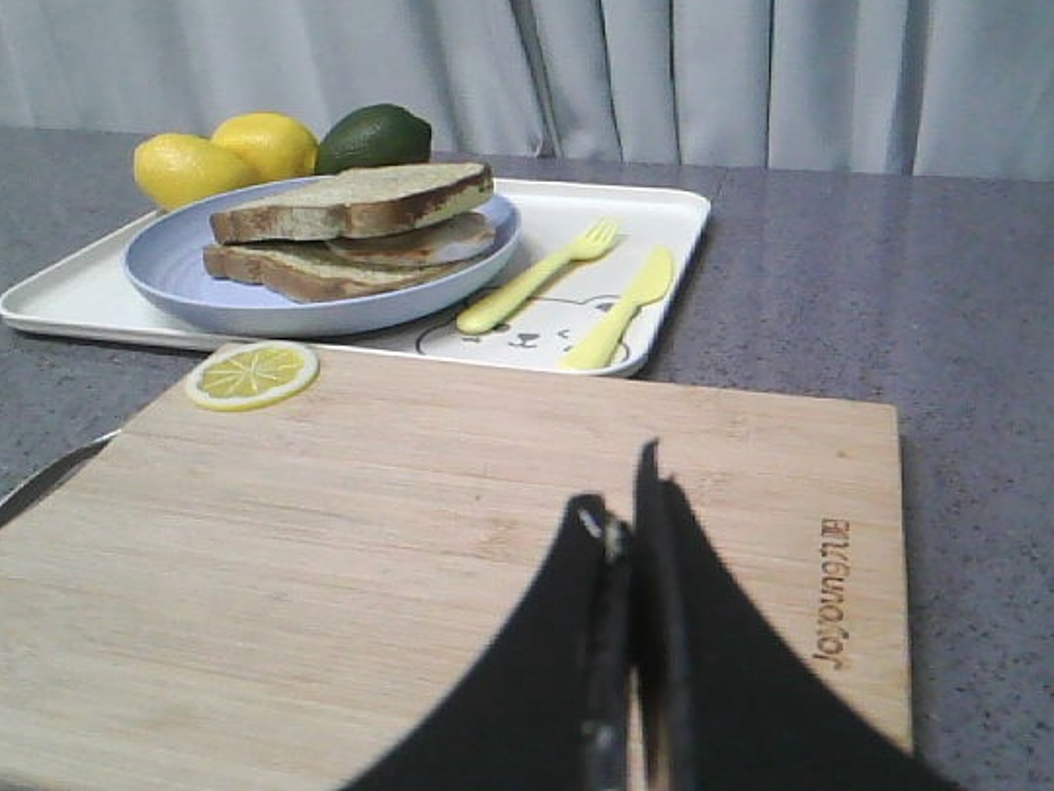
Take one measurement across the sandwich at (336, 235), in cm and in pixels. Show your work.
True span ≈ 16.1 cm
Opposite edges: (203, 256), (481, 213)
Apparent span = √((481 − 203)² + (256 − 213)²) = 281 px
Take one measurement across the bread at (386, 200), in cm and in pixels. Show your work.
True span ≈ 16.3 cm
Opposite edges: (213, 213), (491, 193)
Apparent span = √((491 − 213)² + (213 − 193)²) = 279 px
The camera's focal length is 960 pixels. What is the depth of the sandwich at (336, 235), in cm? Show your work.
Distance = focal length × true span ÷ apparent span = 960 × 16.1 ÷ 281 = 55.0 cm
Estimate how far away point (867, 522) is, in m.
0.35
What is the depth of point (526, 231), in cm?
64.8
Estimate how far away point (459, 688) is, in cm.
7.4
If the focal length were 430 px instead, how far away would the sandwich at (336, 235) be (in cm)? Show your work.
Distance = focal length × true span ÷ apparent span = 430 × 16.1 ÷ 281 = 24.6 cm
